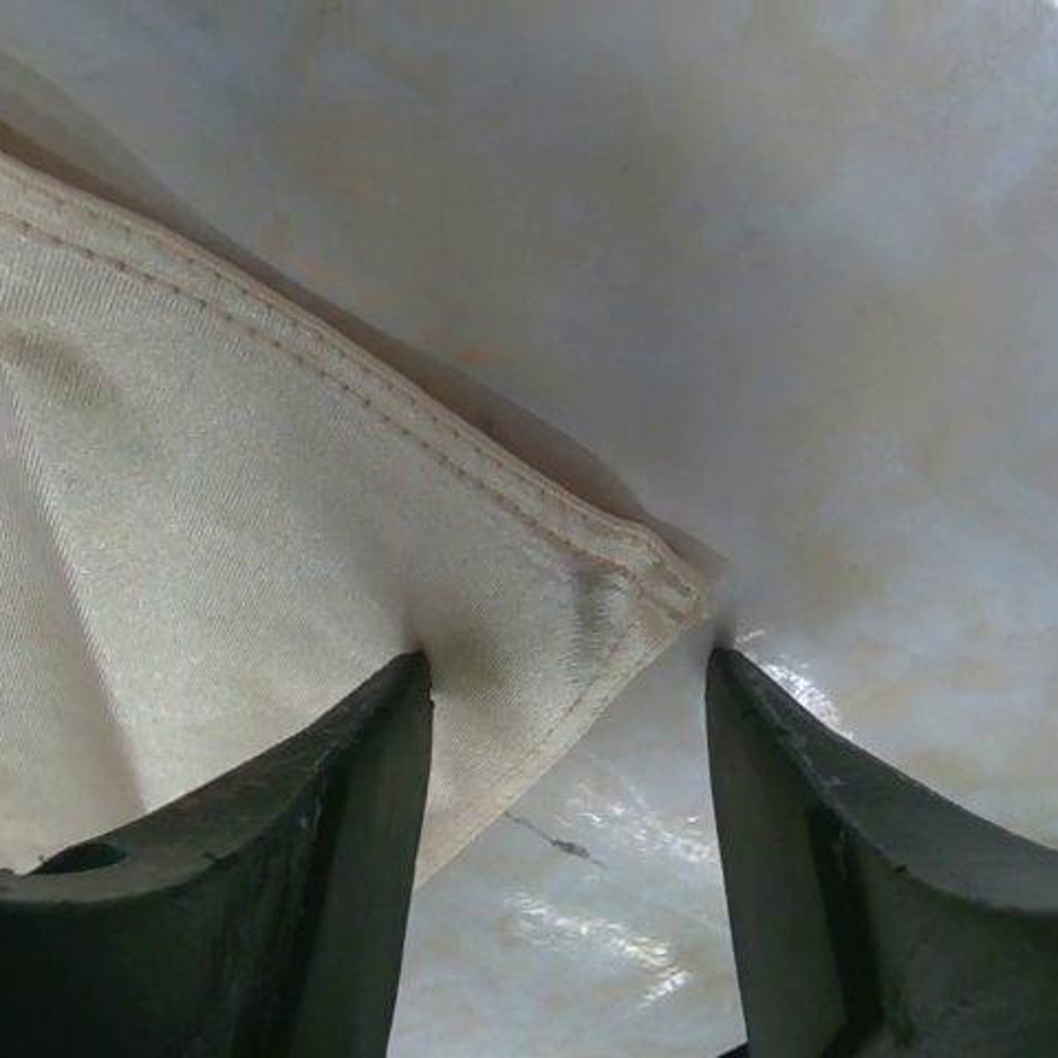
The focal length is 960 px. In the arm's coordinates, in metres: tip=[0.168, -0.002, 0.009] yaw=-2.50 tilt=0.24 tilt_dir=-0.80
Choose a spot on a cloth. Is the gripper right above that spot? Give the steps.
Cloth: pixel (69, 512)
Going straight down, the gripper lands at: (568, 666)
Error right in the picture ≈ -0.069 m
Error up in the picture ≈ 0.029 m
Picture right, in the arm's axes = (cos(yaw), sin(yaw)) = (cos(-2.50), sin(-2.50)) = (-0.801, -0.598)
Picture up, in the arm's axes = (-sin(yaw), cos(yaw)) = (0.598, -0.801)
Move = error right × picture right + error up × picture up = -0.069 × (-0.801, -0.598) + 0.029 × (0.598, -0.801) = (0.073, 0.018) m
Goal = tip + move = (0.168, -0.002) + (0.073, 0.018) = (0.241, 0.016) m
Length of the move = √(0.073² + 0.018²) = 0.075 m
Lined up (within 0.02 m)? 0.075 ≥ 0.02, so no
